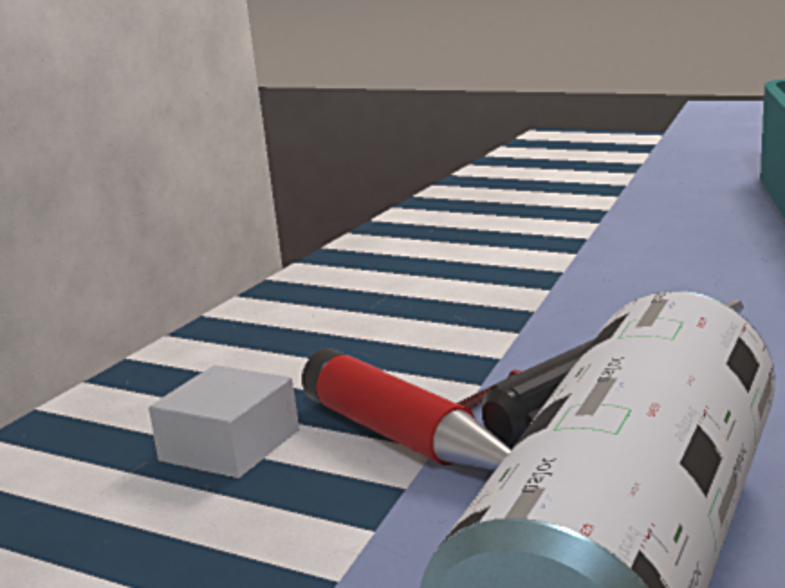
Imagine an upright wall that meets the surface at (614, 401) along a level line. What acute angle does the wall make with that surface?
90°
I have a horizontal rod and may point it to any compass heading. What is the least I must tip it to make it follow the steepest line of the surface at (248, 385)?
0°
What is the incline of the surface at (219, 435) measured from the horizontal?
90°
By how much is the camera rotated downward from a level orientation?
20°
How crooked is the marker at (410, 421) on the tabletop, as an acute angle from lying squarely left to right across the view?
51°
